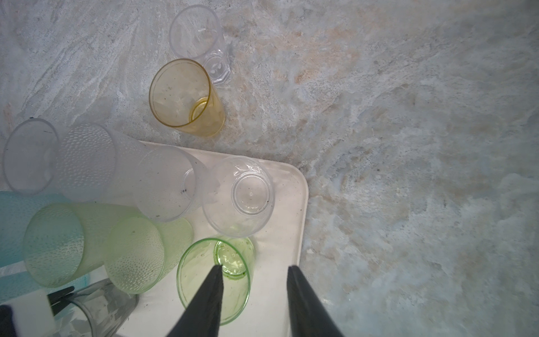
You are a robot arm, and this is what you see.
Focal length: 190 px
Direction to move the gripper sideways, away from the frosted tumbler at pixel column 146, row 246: right.
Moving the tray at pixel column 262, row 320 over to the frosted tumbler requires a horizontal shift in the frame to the left.
